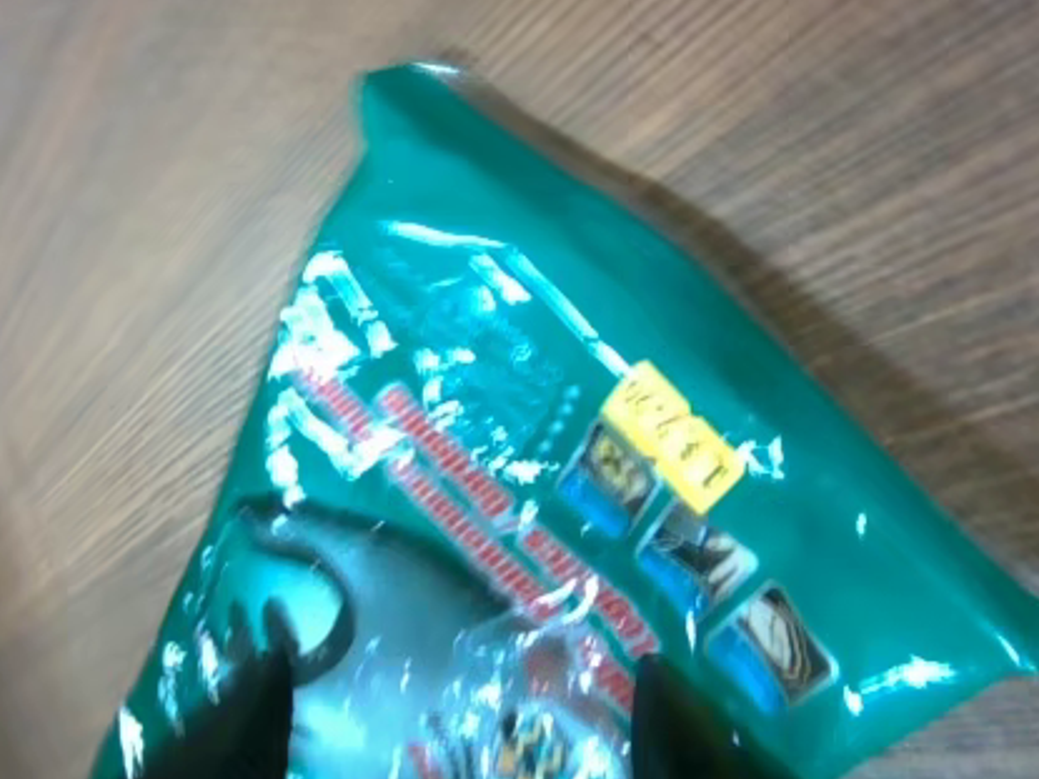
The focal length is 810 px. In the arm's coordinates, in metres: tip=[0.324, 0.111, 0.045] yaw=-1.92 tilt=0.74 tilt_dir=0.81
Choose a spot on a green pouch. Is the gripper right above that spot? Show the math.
Green pouch: pixel (554, 484)
Spot straight below the gripper: (644, 579)
Error right in the picture ≈ -0.017 m
Error up in the picture ≈ 0.013 m
Picture right, in the arm's axes = (cos(yaw), sin(yaw)) = (cos(-1.92), sin(-1.92)) = (-0.342, -0.940)
Picture up, in the arm's axes = (-sin(yaw), cos(yaw)) = (0.940, -0.342)
Move = error right * picture right + error up * picture up = -0.017 * (-0.342, -0.940) + 0.013 * (0.940, -0.342) = (0.018, 0.012) m
Target = tip + move = (0.324, 0.111) + (0.018, 0.012) = (0.342, 0.123) m
Length of the move = sqrt(0.018^2 + 0.012^2) = 0.022 m
Lined up (within 0.02 m)? 0.022 >= 0.02, so no
